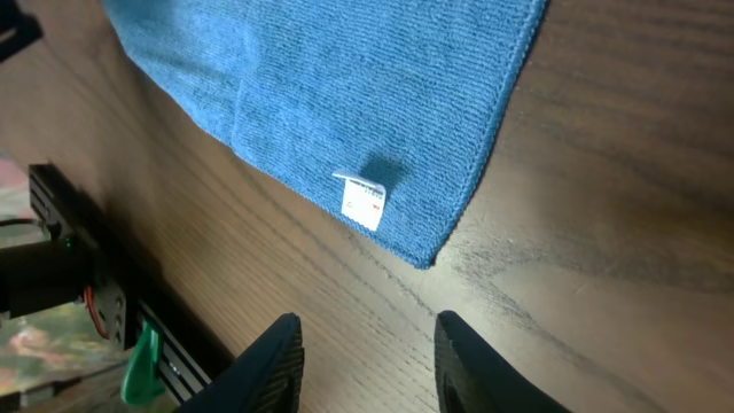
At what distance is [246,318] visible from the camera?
0.252 meters

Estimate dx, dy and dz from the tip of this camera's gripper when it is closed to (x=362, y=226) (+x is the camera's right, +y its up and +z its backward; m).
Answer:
(0.000, 0.024, -0.083)

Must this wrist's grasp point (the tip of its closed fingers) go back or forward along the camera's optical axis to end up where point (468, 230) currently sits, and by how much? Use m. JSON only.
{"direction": "forward", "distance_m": 0.056}

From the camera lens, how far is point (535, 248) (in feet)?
0.444

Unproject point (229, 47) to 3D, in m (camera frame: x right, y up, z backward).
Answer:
(-0.078, 0.092, -0.216)

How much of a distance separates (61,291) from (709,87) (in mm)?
445

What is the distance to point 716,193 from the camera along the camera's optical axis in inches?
4.10

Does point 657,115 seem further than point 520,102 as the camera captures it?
No

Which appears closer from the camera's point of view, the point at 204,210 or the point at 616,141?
the point at 616,141

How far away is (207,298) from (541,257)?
240 mm

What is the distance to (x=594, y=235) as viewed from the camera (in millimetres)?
124

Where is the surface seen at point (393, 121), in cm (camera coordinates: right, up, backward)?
(1.3, 3.6, -16.0)

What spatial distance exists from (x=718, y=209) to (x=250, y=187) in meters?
0.212

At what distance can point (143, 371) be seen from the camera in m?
0.296

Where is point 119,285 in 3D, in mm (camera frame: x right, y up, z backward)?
(-204, -67, -309)

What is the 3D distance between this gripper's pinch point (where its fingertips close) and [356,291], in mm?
96

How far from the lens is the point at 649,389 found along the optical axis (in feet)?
0.394

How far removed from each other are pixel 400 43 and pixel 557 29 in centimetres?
5.9

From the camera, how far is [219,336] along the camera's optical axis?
0.276 meters

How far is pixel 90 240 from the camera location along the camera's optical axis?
349 millimetres

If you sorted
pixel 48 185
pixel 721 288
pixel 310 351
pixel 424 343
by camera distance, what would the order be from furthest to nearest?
pixel 48 185
pixel 310 351
pixel 424 343
pixel 721 288

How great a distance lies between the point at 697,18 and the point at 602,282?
8.1 cm

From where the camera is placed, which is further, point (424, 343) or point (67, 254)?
point (67, 254)

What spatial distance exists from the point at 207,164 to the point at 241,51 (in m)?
0.083

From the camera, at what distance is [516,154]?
135 millimetres

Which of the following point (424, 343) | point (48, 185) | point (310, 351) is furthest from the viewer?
point (48, 185)

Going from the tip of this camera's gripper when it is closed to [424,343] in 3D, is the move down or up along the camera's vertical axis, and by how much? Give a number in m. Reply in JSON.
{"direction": "down", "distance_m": 0.028}
